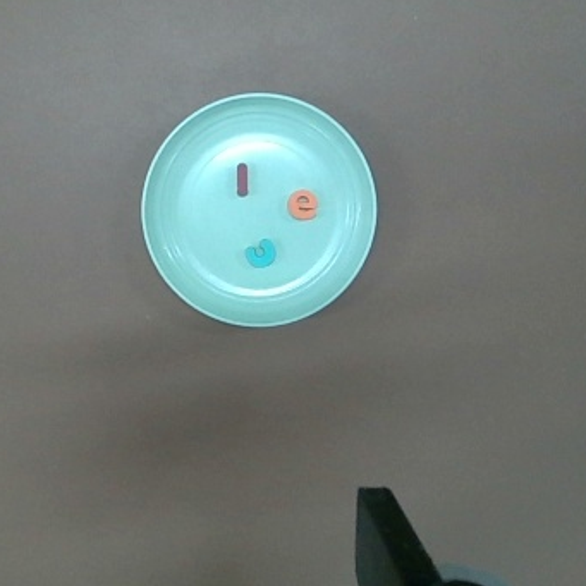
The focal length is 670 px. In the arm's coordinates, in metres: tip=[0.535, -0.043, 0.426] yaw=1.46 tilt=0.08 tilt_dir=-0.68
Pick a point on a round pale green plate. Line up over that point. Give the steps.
Round pale green plate: pixel (201, 229)
Spot straight below the gripper: (214, 246)
Gap right in the picture ≈ -0.010 m
Gap up in the picture ≈ 0.015 m
Picture right, in the arm's axes = (cos(yaw), sin(yaw)) = (cos(1.46), sin(1.46)) = (0.111, 0.994)
Picture up, in the arm's axes = (-sin(yaw), cos(yaw)) = (-0.994, 0.111)
Move = gap right × picture right + gap up × picture up = -0.010 × (0.111, 0.994) + 0.015 × (-0.994, 0.111) = (-0.016, -0.008) m
New position = tip + move = (0.535, -0.043) + (-0.016, -0.008) = (0.519, -0.051) m
Length of the move = √((-0.016)² + (-0.008)²) = 0.018 m
Lined up before moving (within 0.02 m)? 0.018 < 0.02, so yes
